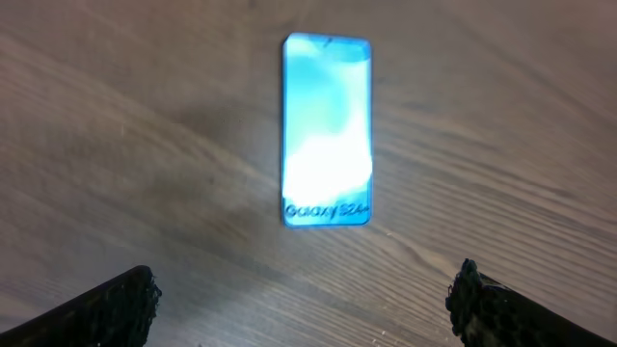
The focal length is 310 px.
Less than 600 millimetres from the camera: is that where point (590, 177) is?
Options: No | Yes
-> Yes
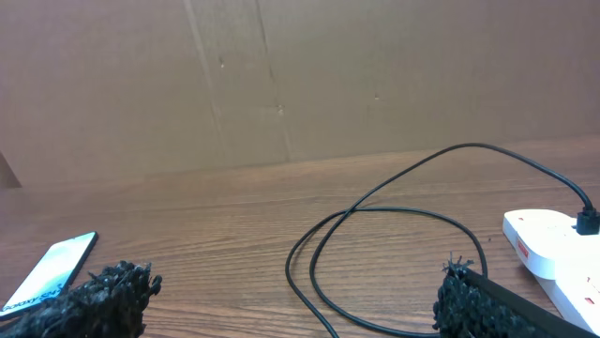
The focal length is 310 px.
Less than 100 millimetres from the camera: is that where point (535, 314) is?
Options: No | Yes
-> Yes
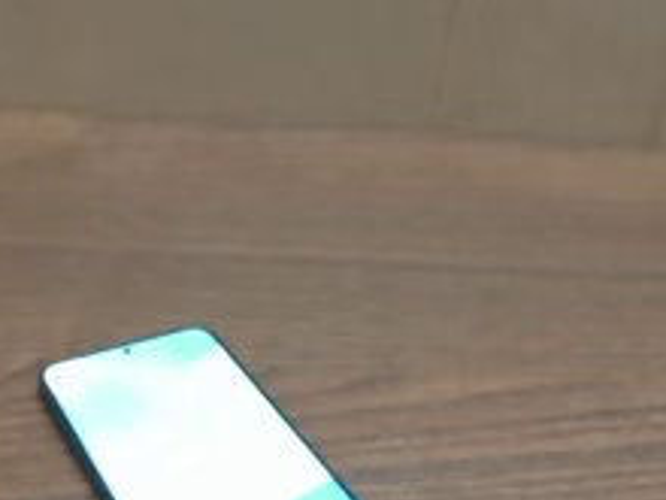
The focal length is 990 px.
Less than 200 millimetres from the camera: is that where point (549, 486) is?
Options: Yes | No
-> No
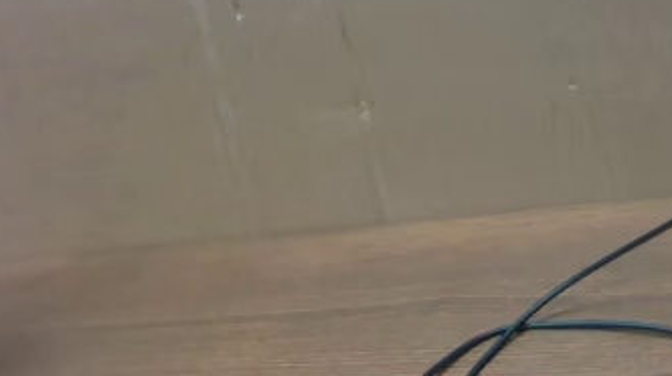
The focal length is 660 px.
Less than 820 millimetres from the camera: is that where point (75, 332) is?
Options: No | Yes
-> Yes
